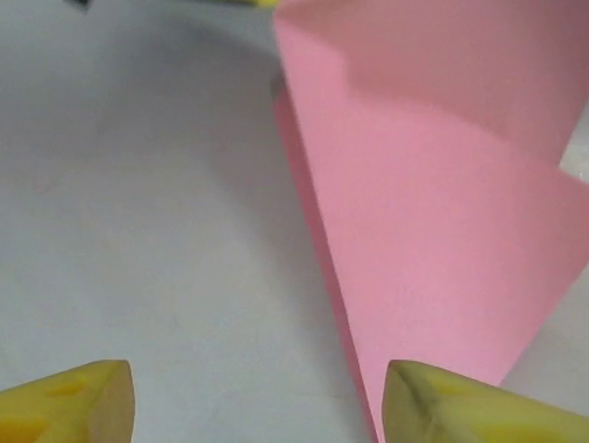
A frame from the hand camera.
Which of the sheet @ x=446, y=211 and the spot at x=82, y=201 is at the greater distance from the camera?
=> the spot at x=82, y=201
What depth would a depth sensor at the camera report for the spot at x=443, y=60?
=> It's 7.6 inches away.
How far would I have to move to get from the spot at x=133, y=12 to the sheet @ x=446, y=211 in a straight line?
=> That's roughly 6.7 inches.
